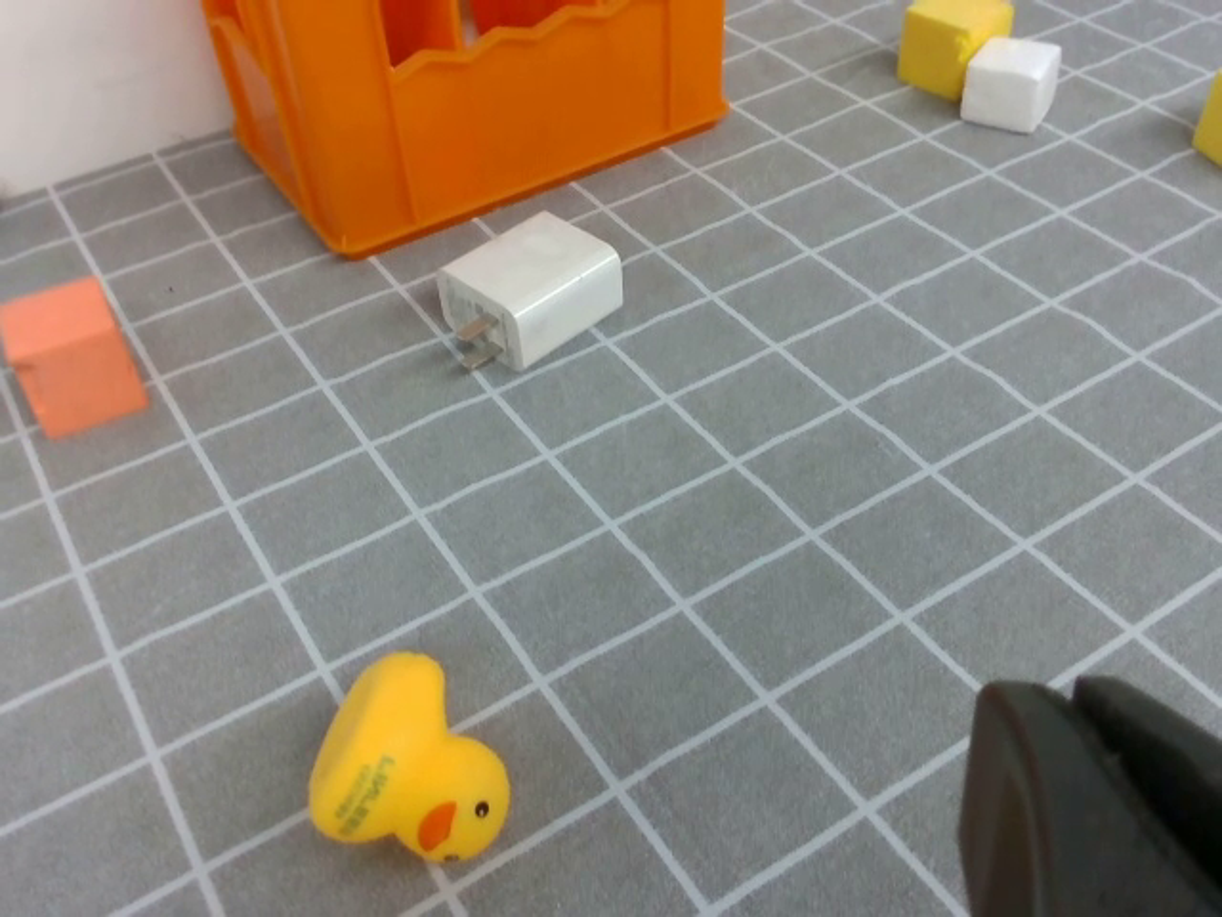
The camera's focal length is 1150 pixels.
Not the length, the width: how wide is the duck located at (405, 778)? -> It's about 4.5 cm across.
